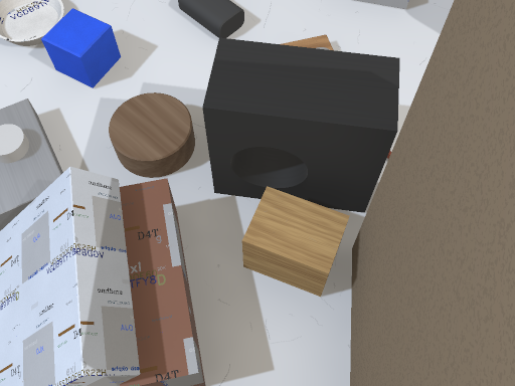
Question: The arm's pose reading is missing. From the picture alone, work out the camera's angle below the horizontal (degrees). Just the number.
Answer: 62

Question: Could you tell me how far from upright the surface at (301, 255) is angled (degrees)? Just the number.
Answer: 89

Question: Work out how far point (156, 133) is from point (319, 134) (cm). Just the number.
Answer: 11.5

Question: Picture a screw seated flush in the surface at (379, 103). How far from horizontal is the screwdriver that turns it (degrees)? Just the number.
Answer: 90

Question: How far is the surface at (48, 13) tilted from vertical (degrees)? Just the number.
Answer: 90

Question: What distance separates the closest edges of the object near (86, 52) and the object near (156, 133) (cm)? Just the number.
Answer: 4.0

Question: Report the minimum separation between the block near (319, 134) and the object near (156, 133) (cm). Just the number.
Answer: 1.9

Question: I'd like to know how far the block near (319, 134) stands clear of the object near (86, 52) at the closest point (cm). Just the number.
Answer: 10.1

